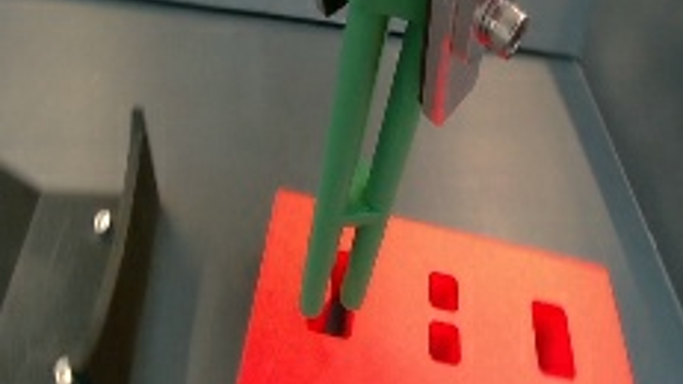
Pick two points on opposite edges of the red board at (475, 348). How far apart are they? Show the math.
Physical size ≈ 22.8 cm
Opposite edges: (246, 348), (622, 348)
Size in the image = 622 - 246 = 376 px
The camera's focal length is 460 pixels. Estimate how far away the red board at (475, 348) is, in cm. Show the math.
Distance = focal length × physical size / size in the image = 460 × 22.8 / 376 = 27.9 cm
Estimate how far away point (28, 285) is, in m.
0.281
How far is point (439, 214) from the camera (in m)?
0.375
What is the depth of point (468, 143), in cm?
42.2
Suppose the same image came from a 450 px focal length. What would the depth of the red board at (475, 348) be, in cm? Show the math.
Distance = focal length × physical size / size in the image = 450 × 22.8 / 376 = 27.3 cm
